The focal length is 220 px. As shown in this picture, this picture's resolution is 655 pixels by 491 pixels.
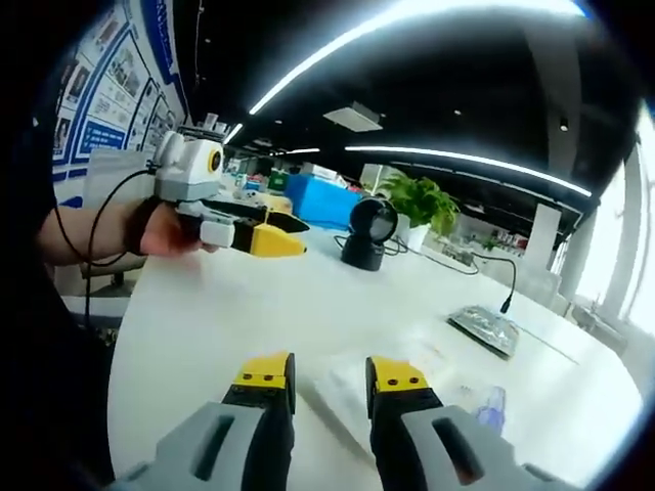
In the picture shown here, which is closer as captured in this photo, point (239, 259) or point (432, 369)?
point (432, 369)

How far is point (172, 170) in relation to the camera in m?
0.15

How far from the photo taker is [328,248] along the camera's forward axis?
48.9 cm

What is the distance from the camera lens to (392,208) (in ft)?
1.31

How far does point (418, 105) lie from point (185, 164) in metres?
3.60

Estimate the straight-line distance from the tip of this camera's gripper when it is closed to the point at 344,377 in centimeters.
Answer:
3.5

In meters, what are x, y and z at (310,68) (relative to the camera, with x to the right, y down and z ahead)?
(-0.451, -2.805, 2.375)

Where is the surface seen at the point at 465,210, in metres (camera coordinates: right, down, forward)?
(3.158, -1.081, 4.782)

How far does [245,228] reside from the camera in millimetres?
178

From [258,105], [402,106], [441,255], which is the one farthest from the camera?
[258,105]

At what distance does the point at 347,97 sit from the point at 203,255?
12.976 feet

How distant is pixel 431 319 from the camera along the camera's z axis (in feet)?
0.88

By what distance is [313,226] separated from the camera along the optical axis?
27.51 inches

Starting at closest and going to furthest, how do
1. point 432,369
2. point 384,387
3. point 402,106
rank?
point 384,387 → point 432,369 → point 402,106

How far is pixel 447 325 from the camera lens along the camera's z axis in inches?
10.21

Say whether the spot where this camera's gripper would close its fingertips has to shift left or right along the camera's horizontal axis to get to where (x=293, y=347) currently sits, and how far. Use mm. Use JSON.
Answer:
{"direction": "left", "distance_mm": 47}

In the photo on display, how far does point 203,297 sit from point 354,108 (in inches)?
157.88

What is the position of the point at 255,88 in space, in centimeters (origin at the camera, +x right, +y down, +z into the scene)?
(-171.4, -331.9, 319.1)

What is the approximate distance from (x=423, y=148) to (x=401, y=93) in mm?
1538

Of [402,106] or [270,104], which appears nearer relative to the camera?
[402,106]

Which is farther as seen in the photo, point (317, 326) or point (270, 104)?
point (270, 104)

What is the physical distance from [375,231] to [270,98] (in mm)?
4648

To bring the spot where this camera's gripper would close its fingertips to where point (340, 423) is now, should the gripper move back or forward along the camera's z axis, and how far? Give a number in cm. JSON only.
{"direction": "back", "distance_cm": 3.3}

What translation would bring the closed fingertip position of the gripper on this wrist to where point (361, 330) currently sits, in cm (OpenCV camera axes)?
(1.0, 2.2, 7.6)

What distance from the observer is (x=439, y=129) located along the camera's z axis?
305.9 centimetres

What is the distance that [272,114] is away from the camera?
4380 millimetres

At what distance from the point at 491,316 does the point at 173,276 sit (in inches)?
18.79
